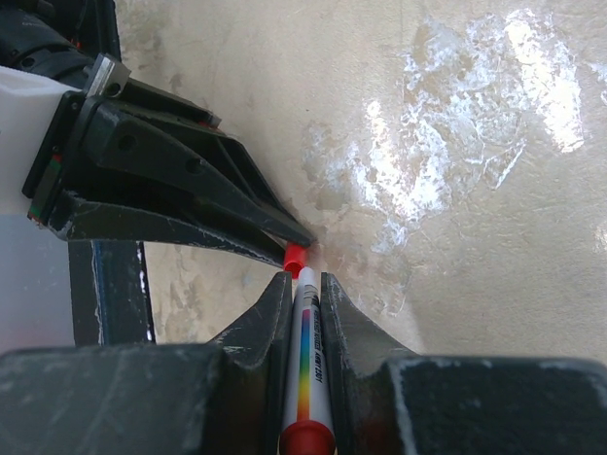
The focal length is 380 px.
Q1. Camera-to-white marker @ column 307, row 367 range, in cm? A rough figure will do.
A1. 10

Q2. How far is the spot at pixel column 154, row 174 from where the picture was taken, in cm? A rough figure will do.
A2. 17

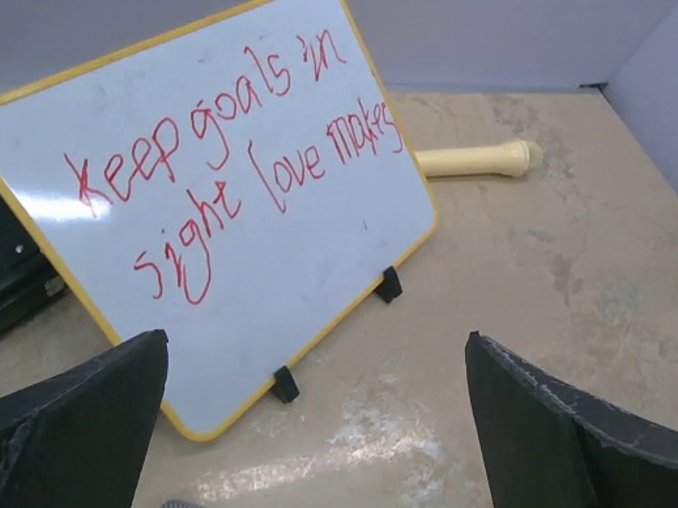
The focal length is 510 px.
Q3. Camera-to-spot at pixel column 621, row 338 range, in cm? A rough figure will do.
A3. 58

Q4. How far is the spot at pixel column 72, row 502 from where the picture was taken, in cm? A rough figure will do.
A4. 10

